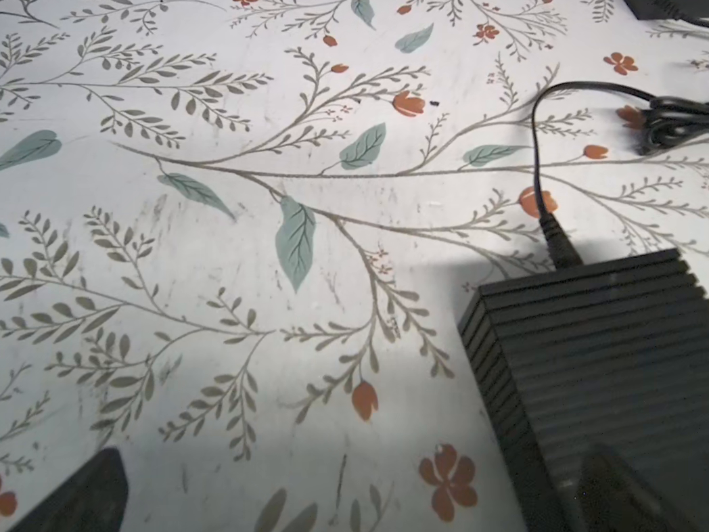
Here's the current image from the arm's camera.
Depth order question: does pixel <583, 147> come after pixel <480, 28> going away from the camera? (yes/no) No
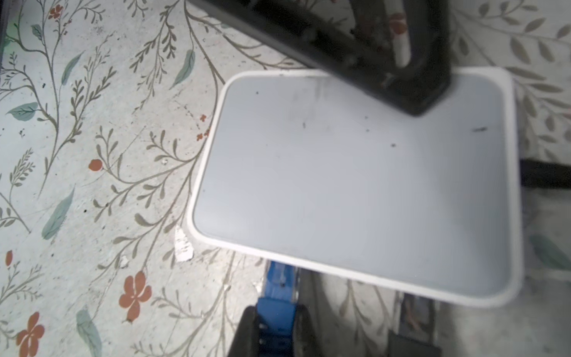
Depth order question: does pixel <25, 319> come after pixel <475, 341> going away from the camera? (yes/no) Yes
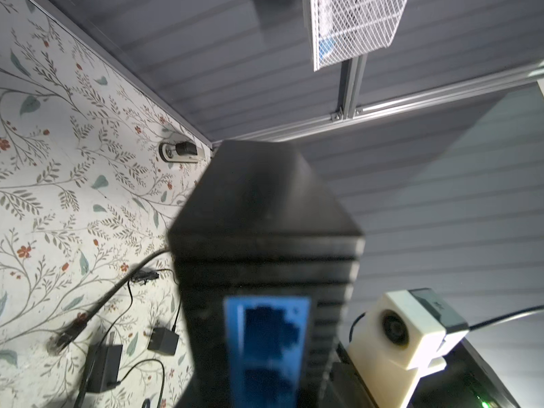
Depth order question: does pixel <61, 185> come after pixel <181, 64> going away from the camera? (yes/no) No
